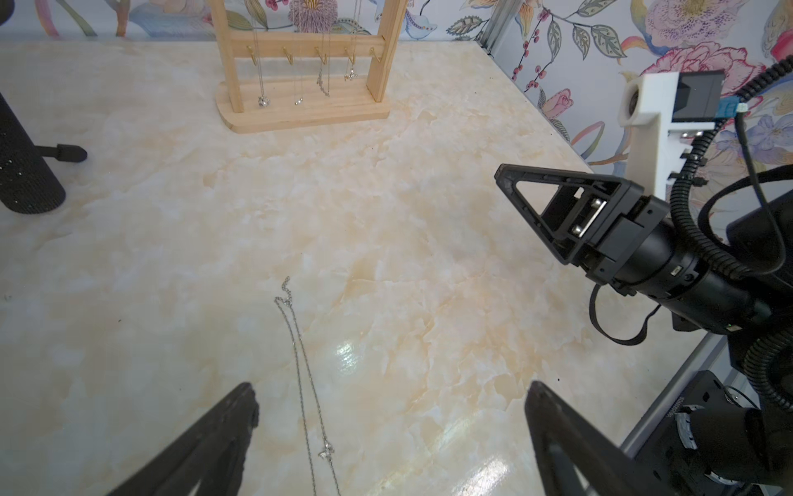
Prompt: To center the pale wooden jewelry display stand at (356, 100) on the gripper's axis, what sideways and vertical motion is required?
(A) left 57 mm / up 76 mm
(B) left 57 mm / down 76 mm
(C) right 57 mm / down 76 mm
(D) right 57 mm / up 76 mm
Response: (A)

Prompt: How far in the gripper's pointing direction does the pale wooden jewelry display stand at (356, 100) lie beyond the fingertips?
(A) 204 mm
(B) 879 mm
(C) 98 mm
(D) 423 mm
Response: (D)

